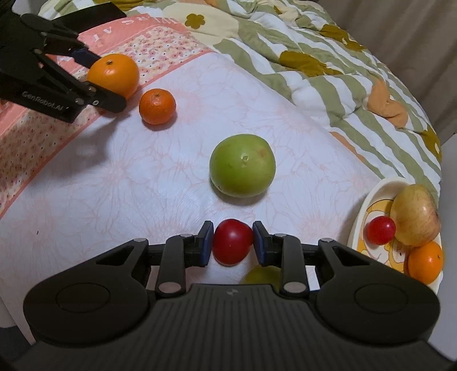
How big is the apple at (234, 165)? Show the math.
Physical size: about 5.1 cm
Edge pixels: (209, 165), (275, 165)
Size in the image = 275 - 209 = 66 px
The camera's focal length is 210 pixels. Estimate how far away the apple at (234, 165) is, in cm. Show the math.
Distance from the camera = focal length * physical size / size in the image = 210 * 5.1 / 66 = 16.2 cm
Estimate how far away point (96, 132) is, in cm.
18.3
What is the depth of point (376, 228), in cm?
17.2
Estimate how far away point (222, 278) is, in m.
0.156
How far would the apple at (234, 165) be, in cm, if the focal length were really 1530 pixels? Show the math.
Distance from the camera = focal length * physical size / size in the image = 1530 * 5.1 / 66 = 118.2 cm
